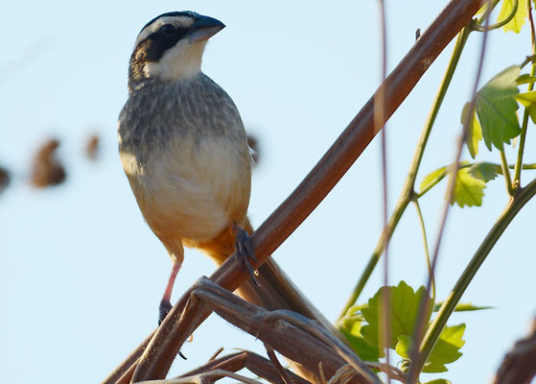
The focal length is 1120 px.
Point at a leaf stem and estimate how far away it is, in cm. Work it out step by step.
Position in the image: (413, 171)
Opposite edges: (338, 318), (468, 30)
Size in pixels = sqrt((468 - 338)^2 + (318 - 30)^2) = 316 px
Real size: about 9.8 cm
Distance = focal length * real size / size in pixels = 1120 * 9.8 / 316 = 34.7 cm
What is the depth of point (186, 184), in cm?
48.3
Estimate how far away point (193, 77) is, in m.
0.51
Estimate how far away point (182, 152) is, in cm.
47.7
